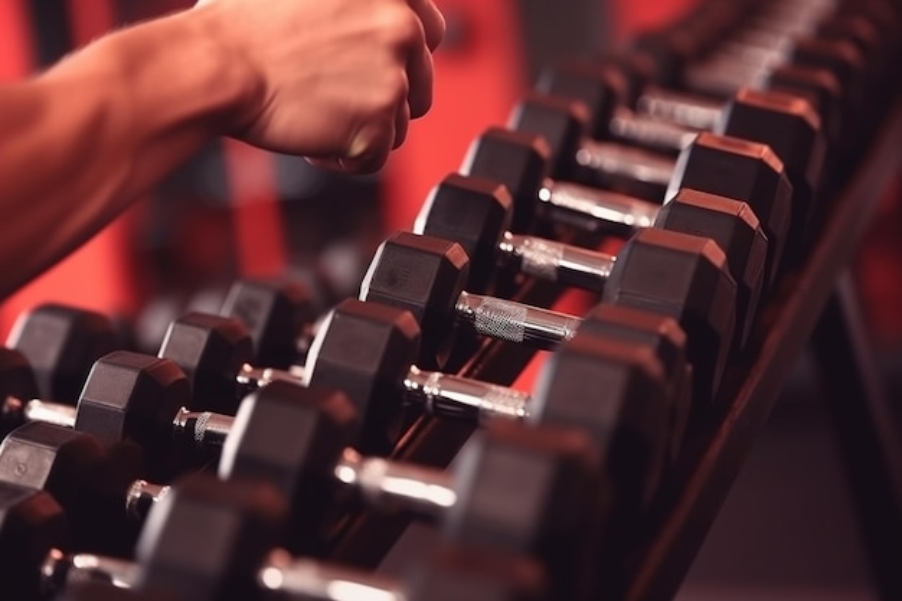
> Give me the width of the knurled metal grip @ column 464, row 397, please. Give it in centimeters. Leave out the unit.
2.9
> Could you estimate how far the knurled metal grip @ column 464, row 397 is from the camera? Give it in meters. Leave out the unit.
1.732
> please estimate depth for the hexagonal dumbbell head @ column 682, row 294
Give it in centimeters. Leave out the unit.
169.9
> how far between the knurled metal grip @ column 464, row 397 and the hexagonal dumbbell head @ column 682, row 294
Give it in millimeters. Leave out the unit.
186
